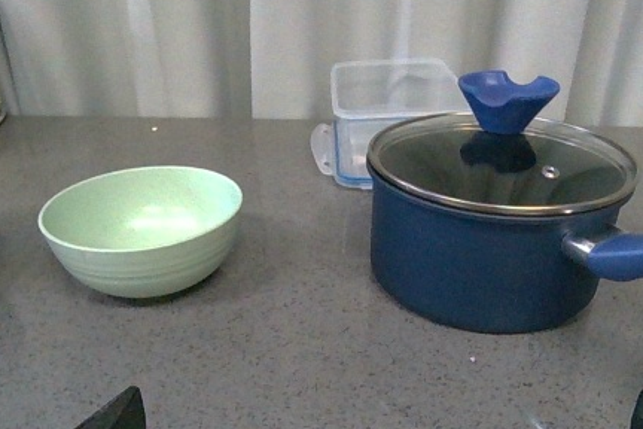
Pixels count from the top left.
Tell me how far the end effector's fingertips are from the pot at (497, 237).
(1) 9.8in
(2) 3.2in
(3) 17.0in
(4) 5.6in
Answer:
1
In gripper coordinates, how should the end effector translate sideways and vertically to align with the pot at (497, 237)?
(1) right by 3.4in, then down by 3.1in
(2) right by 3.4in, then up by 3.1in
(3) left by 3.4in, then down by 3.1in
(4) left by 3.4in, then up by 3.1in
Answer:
1
